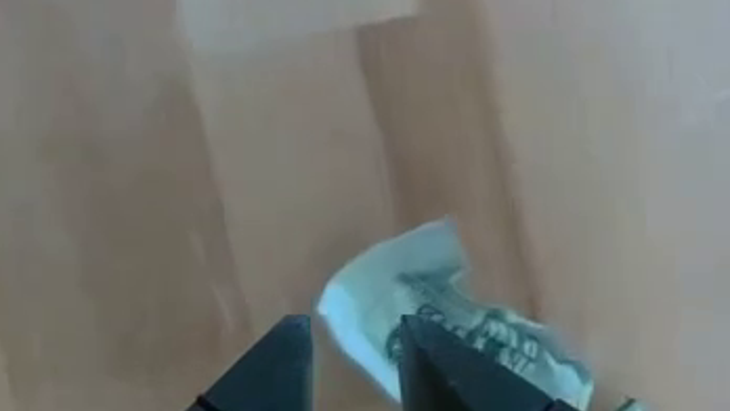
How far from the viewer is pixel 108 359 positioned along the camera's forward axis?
11.8cm

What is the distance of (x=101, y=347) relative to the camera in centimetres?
11.7

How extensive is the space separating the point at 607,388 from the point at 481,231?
0.044 meters

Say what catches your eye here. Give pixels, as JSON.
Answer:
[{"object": "crumpled sachet", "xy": [481, 344]}]

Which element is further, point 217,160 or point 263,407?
point 217,160

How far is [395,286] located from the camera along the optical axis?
0.129 meters

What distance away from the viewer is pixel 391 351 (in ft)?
0.415

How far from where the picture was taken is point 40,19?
0.367ft

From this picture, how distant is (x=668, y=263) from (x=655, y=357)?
0.065ft

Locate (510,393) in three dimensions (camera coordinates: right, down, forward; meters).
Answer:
(0.016, 0.022, 0.079)

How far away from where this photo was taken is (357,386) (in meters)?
0.130

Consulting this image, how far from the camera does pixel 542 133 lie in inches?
5.36

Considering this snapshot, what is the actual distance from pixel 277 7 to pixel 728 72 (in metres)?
0.093

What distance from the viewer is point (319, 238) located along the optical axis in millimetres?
126

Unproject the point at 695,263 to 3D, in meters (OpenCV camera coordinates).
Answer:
(0.068, 0.012, 0.147)

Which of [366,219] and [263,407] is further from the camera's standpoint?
[366,219]

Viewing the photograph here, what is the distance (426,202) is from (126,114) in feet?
0.187
